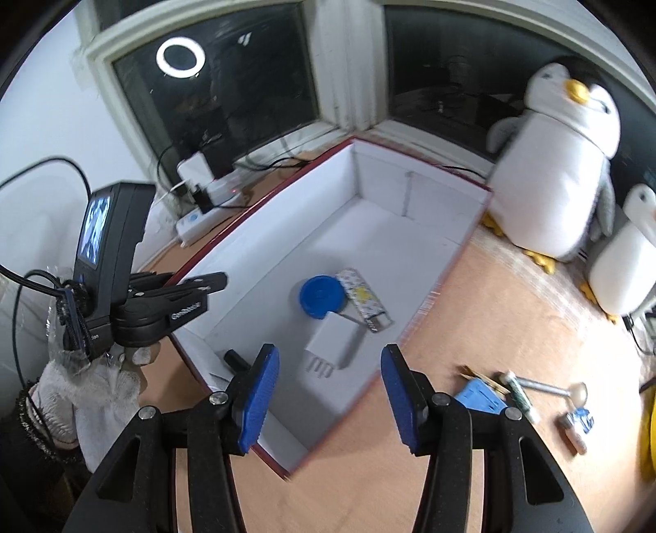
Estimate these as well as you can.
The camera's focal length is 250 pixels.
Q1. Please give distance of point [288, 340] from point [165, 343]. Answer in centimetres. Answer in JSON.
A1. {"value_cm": 17.5}

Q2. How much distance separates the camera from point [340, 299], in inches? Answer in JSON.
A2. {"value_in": 10.6}

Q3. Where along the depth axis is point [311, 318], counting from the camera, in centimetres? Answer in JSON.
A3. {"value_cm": 27.7}

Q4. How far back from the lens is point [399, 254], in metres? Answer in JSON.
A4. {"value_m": 0.307}

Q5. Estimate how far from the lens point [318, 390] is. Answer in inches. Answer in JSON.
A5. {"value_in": 9.2}

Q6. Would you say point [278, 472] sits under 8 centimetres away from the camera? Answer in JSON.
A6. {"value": false}

